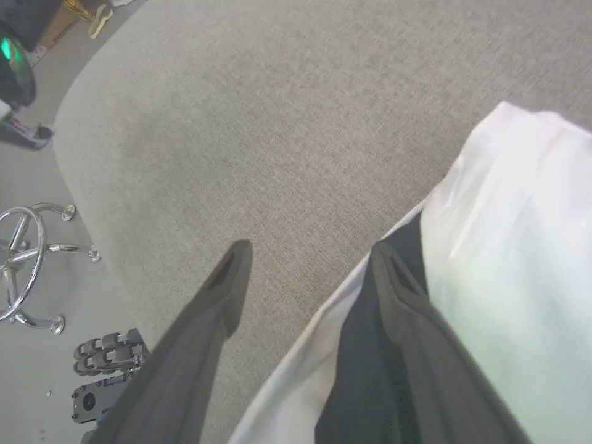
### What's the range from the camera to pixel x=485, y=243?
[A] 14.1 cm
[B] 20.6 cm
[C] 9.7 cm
[A]

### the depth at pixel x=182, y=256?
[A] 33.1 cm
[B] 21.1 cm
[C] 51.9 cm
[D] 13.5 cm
[B]

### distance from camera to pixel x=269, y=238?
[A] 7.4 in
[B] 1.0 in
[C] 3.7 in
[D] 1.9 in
[A]

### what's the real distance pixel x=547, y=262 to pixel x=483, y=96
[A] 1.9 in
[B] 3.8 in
[B]

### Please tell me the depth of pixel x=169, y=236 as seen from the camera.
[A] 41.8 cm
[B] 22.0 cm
[B]

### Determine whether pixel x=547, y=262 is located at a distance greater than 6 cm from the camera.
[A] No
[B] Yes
[B]

